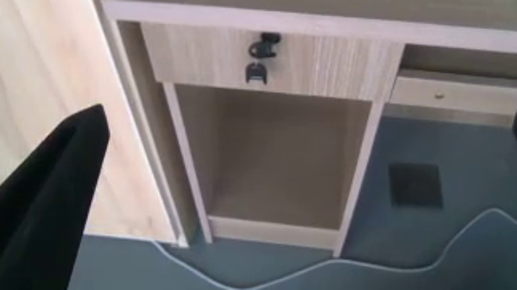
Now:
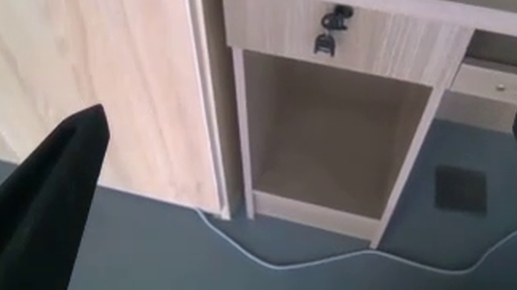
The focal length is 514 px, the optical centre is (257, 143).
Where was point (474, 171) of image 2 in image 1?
[426, 165]
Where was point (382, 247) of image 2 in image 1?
[345, 255]
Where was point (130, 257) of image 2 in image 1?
out of view
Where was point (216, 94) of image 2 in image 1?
[153, 130]
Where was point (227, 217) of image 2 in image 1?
[184, 245]
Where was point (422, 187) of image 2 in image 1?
[377, 188]
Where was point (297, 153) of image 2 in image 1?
[248, 172]
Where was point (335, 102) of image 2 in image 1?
[281, 114]
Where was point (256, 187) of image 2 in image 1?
[210, 213]
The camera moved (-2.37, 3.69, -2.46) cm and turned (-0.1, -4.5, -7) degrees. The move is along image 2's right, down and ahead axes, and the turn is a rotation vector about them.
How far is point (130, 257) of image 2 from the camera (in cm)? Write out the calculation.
Match in image 1: out of view, so can't triangulate
Estimated depth ≈ 102.5 cm
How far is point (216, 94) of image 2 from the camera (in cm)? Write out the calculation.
Match in image 1: (153, 130)
Lens distortion: small
With the camera's turn undone = (153, 130) rotated by (0.1, 4.5, 7) degrees = (197, 119)
Disparity in y = 119 - 94 = 25 px
Pixels from centre = 119 - 143 = -24 px
Depth = (focal length × move down - pixels from centre × move ahead) / disparity = (514 × 3.69 - (-24) × (-2.46)) / 25 = (1896.66 - 59.04) / 25 = 1837.62 / 25 = 73.5 cm
